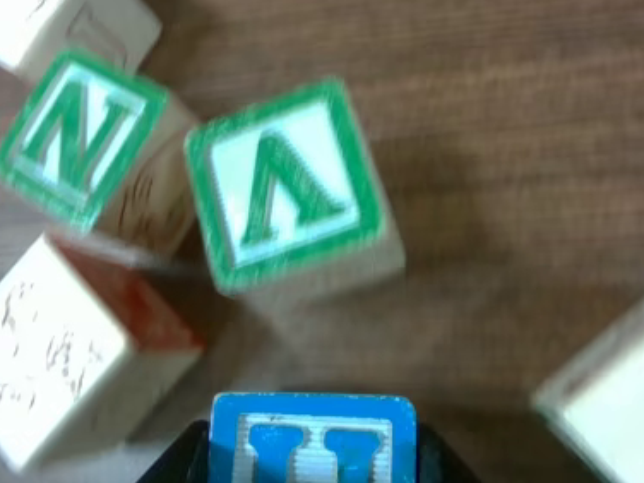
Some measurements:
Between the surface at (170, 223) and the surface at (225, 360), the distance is 3 cm.
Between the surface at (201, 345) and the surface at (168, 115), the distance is 5 cm.
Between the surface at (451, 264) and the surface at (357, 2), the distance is 7 cm.
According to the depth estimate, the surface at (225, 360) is 12 cm from the camera.
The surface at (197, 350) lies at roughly 12 cm from the camera.
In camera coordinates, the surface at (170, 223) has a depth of 12 cm.
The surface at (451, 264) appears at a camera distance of 11 cm.
